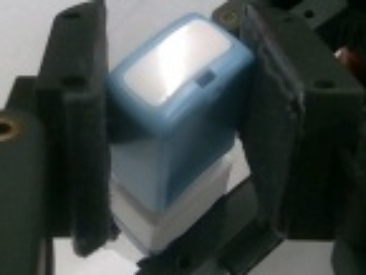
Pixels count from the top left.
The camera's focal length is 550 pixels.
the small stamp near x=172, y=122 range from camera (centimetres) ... 9.3
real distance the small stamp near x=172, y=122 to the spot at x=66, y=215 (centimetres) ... 2.3
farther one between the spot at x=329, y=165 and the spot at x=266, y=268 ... spot at x=266, y=268
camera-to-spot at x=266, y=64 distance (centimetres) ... 9.8
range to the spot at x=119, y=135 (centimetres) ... 10.0
